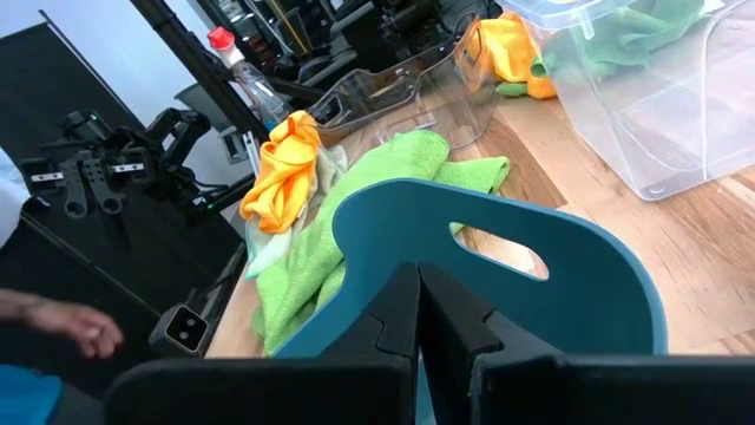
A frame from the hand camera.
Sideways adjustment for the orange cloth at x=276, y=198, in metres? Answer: 0.161 m to the left
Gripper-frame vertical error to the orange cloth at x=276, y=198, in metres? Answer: 0.113 m down
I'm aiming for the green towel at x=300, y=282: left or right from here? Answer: left
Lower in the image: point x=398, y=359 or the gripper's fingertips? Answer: point x=398, y=359
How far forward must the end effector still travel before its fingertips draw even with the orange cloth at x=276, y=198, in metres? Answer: 0.403 m
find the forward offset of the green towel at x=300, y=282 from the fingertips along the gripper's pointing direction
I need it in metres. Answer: 0.172 m
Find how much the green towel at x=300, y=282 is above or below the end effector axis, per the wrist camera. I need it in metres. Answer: 0.106 m down
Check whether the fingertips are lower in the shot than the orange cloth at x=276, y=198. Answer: yes
